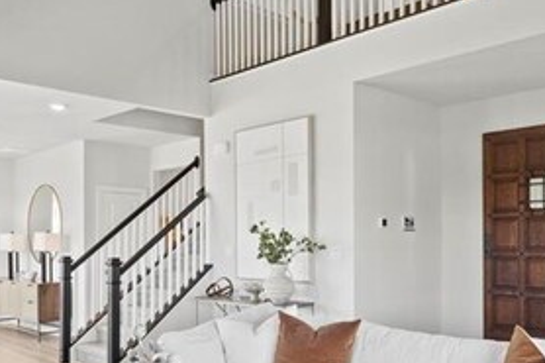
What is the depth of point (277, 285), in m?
5.367
